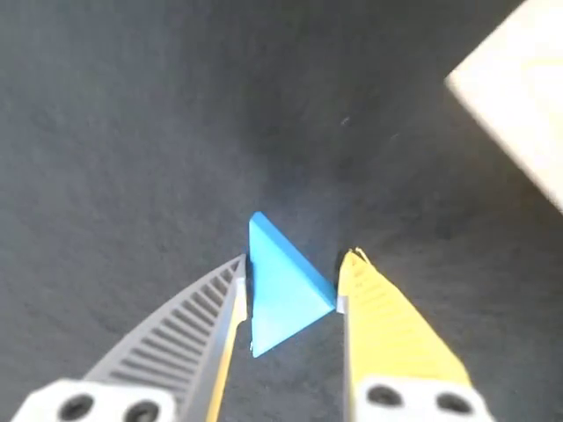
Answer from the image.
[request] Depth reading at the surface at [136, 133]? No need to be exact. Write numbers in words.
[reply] one hundred forty-four millimetres
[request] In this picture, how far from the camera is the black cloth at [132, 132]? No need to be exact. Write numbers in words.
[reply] one hundred forty-four millimetres
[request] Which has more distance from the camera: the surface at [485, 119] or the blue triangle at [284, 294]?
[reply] the blue triangle at [284, 294]
